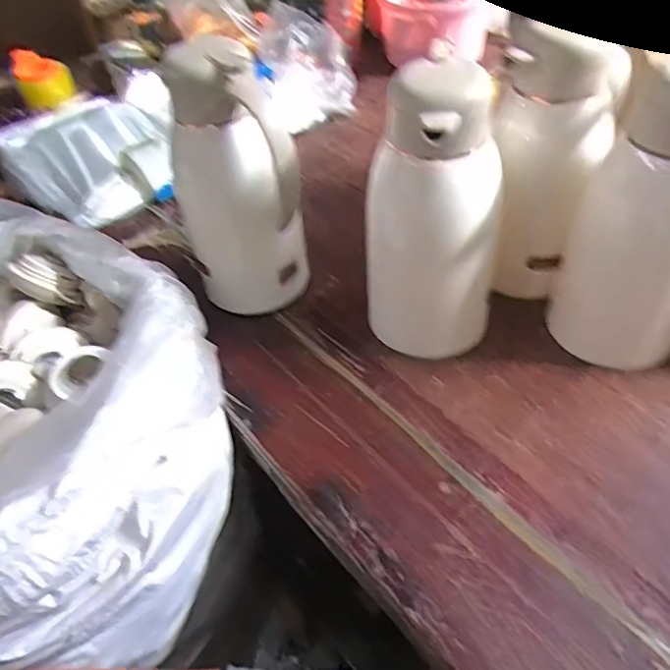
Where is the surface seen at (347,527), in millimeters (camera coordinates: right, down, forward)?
(11, 170, 511)

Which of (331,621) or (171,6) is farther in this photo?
(171,6)

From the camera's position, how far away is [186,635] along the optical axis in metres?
0.594

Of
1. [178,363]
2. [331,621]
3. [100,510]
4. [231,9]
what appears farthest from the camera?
[231,9]

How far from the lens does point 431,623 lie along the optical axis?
454 mm

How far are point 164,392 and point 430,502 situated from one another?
25.4 cm

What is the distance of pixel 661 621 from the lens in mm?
443

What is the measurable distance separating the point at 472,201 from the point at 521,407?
21.2 cm

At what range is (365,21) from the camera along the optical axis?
3.639 feet

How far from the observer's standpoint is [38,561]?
1.354ft

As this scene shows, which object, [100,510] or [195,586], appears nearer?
[100,510]

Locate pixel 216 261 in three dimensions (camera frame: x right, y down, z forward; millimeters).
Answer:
(-134, -83, 654)

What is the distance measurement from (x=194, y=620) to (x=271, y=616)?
1.027ft

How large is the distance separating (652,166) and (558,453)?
269 millimetres

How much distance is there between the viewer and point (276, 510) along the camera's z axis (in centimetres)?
87.0

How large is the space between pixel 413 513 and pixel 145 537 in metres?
0.232

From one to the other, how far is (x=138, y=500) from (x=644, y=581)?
0.419 meters

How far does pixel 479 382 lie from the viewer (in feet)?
1.997

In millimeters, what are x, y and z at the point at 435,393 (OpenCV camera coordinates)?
(105, 61, 598)

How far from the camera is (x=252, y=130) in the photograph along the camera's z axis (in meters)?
0.550

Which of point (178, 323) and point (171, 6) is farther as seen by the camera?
point (171, 6)

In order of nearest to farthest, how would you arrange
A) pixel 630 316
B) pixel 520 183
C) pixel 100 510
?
1. pixel 100 510
2. pixel 630 316
3. pixel 520 183

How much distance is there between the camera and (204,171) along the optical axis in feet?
1.982
